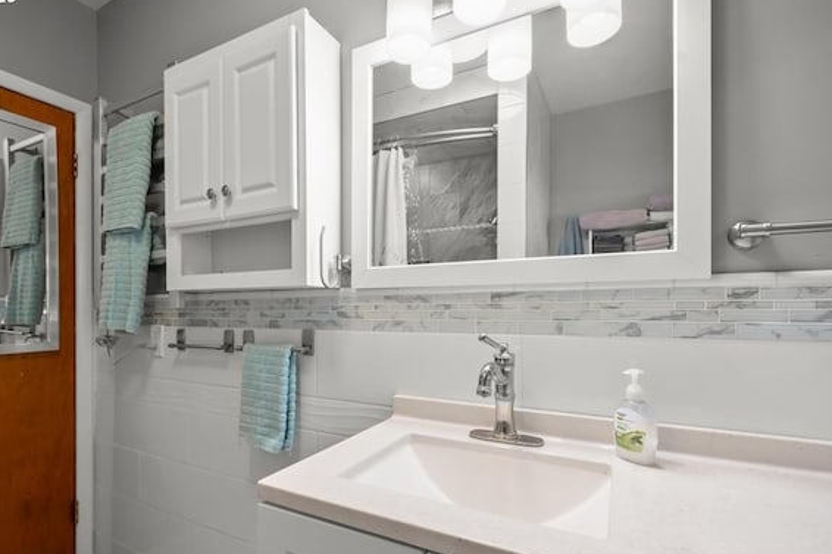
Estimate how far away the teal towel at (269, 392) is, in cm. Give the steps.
Edge pixels: (270, 344), (267, 452)
Real span ≈ 32.0 cm
Span in pixels = √((270 − 267)² + (452 − 344)²) = 108 px
Focal length ≈ 410 px
Depth = focal length × real span / span in pixels = 410 × 32.0 / 108 = 121.5 cm
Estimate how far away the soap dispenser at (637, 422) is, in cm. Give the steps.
Edge pixels: (635, 368), (635, 463)
Real span ≈ 17.7 cm
Span in pixels = 463 − 368 = 95 px
Depth = focal length × real span / span in pixels = 410 × 17.7 / 95 = 76.4 cm
